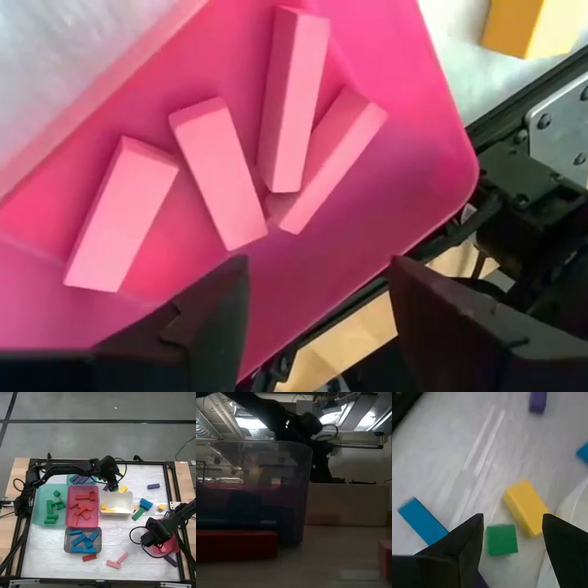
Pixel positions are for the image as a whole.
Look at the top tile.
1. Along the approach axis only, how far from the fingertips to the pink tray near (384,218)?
7.3 centimetres
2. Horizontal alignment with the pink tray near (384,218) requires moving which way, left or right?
right
